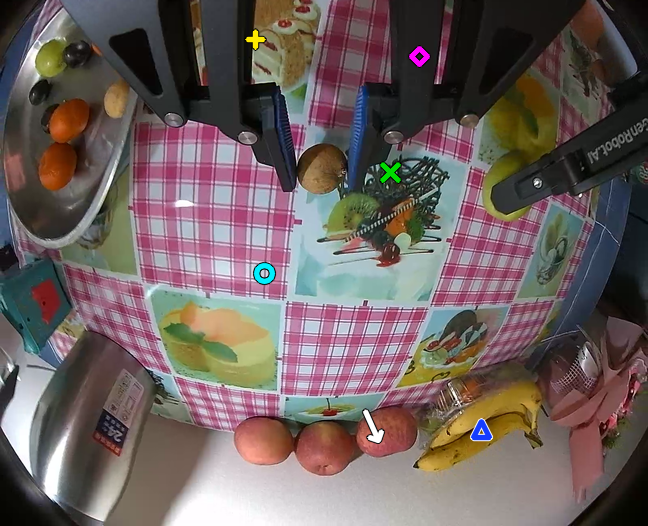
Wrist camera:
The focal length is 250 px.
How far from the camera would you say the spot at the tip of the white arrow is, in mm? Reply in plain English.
Roughly 226 millimeters.
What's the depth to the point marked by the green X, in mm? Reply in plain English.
The depth is 156 millimeters.
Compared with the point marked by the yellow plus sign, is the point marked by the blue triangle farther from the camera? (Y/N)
Y
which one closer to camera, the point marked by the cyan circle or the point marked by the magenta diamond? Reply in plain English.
Looks like the point marked by the magenta diamond.
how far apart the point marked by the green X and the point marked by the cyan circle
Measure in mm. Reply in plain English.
About 112 millimeters apart.
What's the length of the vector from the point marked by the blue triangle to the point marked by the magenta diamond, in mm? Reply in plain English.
About 402 millimeters, straight-line.
